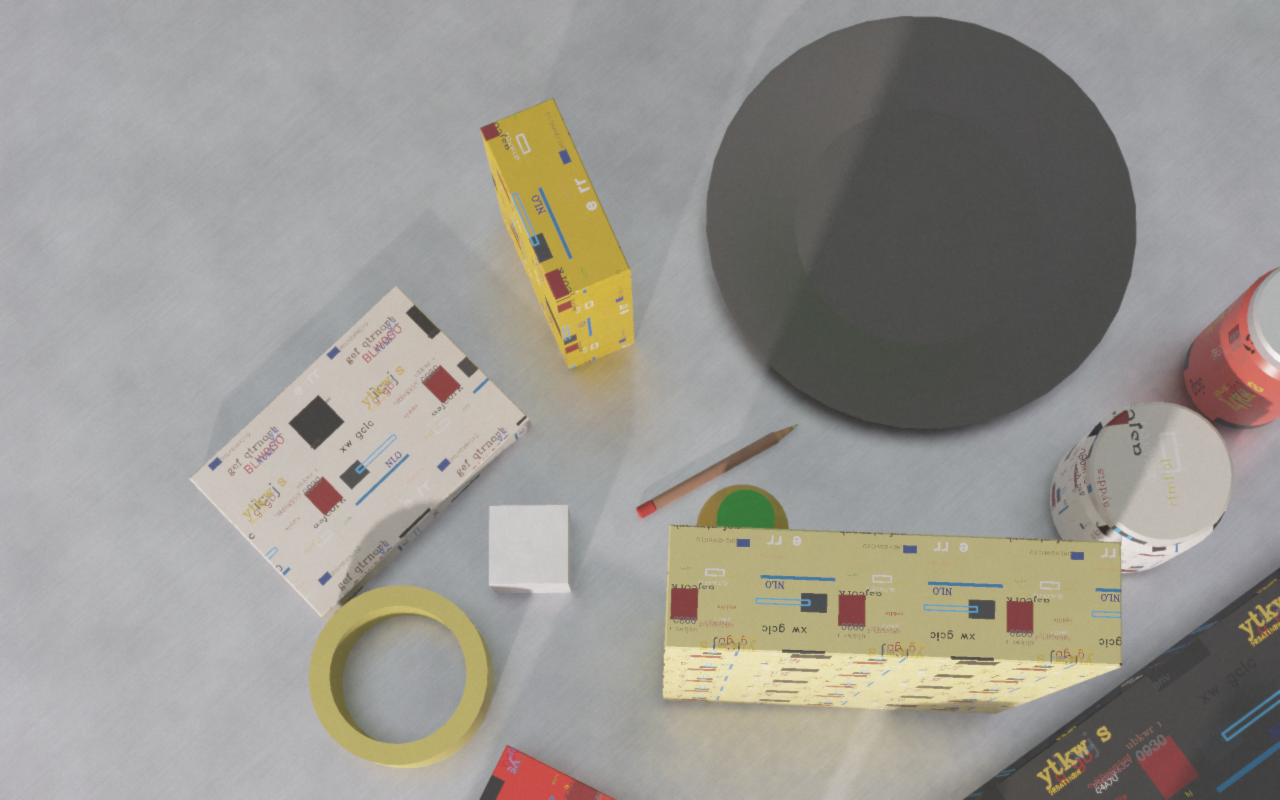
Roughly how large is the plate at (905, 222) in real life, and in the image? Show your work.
True span ≈ 25.4 cm
Endpoints: (706, 222), (1135, 222)
Span in the image = 1135 − 706 = 429 px
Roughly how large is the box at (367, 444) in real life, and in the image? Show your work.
True span ≈ 16.3 cm
Endpoints: (258, 549), (463, 353)
Span in the image = √((463 − 258)² + (549 − 353)²) = 284 px
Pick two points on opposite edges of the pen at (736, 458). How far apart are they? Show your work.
True span ≈ 10.8 cm
Endpoints: (638, 513), (798, 424)
Span in the image = √((798 − 638)² + (513 − 424)²) = 183 px
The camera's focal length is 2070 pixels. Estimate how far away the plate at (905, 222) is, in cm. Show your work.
Distance from the camera = focal length × true span ÷ span in the image = 2070 × 25.4 ÷ 429 = 122.6 cm
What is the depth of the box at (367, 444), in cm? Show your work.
Distance from the camera = focal length × true span ÷ span in the image = 2070 × 16.3 ÷ 284 = 118.8 cm
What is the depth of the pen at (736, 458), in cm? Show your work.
Distance from the camera = focal length × true span ÷ span in the image = 2070 × 10.8 ÷ 183 = 122.2 cm
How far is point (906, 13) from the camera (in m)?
1.275
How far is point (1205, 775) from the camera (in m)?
1.120
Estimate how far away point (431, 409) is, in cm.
120.1
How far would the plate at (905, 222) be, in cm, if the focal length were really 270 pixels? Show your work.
Distance from the camera = focal length × true span ÷ span in the image = 270 × 25.4 ÷ 429 = 16.0 cm
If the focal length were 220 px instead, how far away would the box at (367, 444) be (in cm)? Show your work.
Distance from the camera = focal length × true span ÷ span in the image = 220 × 16.3 ÷ 284 = 12.6 cm
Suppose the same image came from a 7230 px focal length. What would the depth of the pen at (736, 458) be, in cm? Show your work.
Distance from the camera = focal length × true span ÷ span in the image = 7230 × 10.8 ÷ 183 = 426.7 cm
